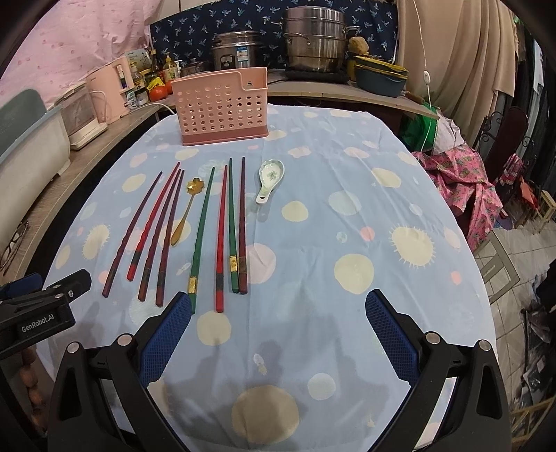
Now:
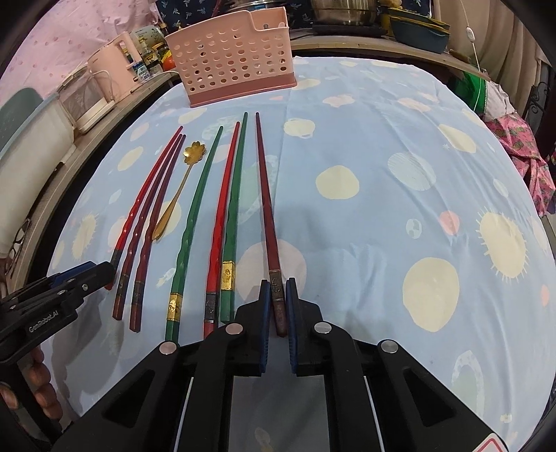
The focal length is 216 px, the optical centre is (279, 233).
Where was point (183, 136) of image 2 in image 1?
[182, 171]
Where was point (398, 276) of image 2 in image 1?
[331, 263]
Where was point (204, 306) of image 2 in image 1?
[216, 283]
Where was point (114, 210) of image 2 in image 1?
[127, 223]
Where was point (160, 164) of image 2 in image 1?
[167, 191]
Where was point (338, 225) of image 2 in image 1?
[294, 236]
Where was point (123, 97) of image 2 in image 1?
[113, 120]
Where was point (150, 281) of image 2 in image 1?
[170, 272]
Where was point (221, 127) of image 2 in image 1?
[213, 168]
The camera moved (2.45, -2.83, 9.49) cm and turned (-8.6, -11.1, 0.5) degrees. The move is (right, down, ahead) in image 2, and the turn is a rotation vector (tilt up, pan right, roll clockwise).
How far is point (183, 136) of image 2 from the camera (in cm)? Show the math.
Same point in image 1: (182, 171)
Lens distortion: too large to triangulate
Depth ≈ 24.3 cm
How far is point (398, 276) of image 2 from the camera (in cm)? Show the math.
Same point in image 1: (331, 263)
Lens distortion: too large to triangulate
Depth ≈ 11.5 cm
